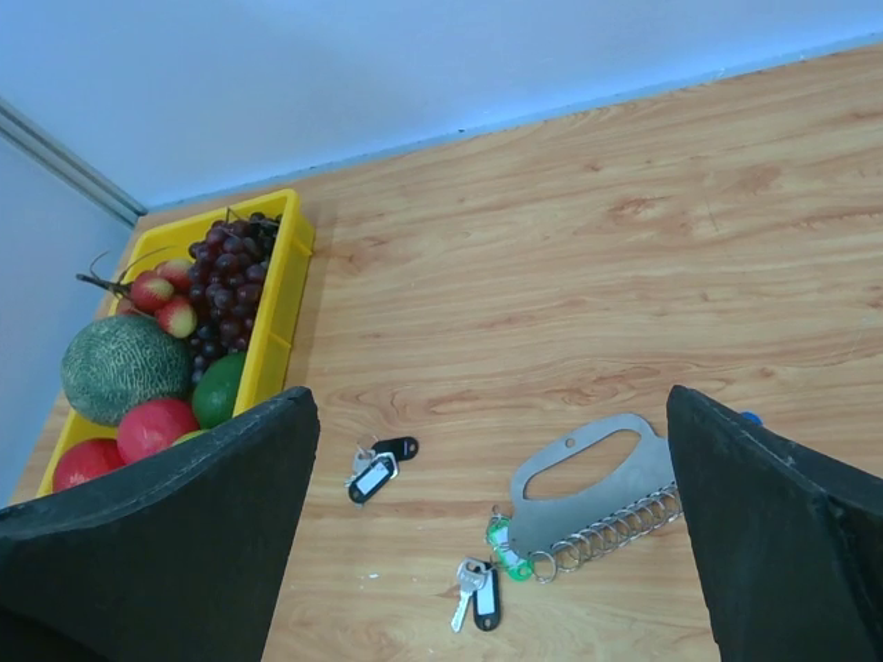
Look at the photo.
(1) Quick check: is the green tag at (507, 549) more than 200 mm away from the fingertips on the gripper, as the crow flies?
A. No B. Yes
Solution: B
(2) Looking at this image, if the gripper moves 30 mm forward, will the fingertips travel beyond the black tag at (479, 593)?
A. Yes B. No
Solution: B
